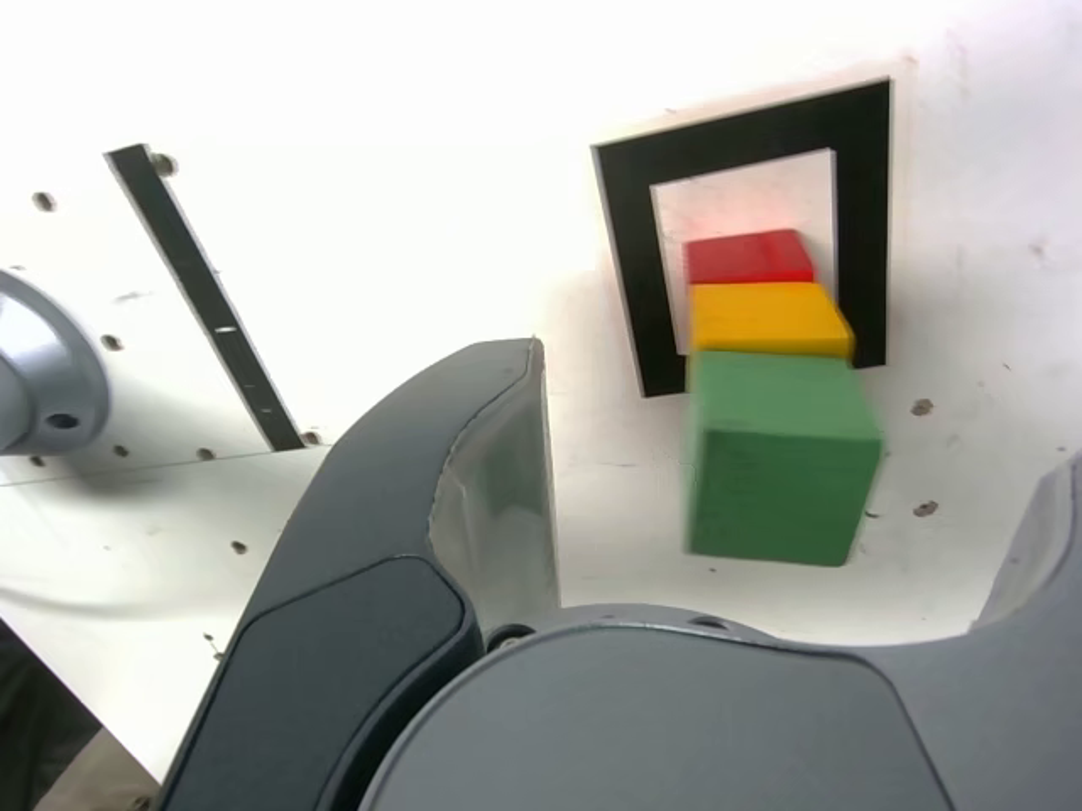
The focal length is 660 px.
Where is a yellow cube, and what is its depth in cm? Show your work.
Location: (768, 316)
Endpoints: (692, 313), (844, 321)
Span in pixels = sqrt((844 - 692)^2 + (321 - 313)^2) = 152 px
Real span: about 4.1 cm
Distance = focal length * real span / span in pixels = 660 * 4.1 / 152 = 17.8 cm
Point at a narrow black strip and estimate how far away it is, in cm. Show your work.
Location: (153, 201)
Endpoints: (123, 148), (289, 448)
Span in pixels = sqrt((289 - 123)^2 + (448 - 148)^2) = 343 px
Real span: about 14.8 cm
Distance = focal length * real span / span in pixels = 660 * 14.8 / 343 = 28.5 cm
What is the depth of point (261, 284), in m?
0.28
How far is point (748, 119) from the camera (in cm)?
22.1
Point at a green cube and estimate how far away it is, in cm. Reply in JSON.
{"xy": [786, 440], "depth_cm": 14.5}
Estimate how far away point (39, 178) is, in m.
0.27
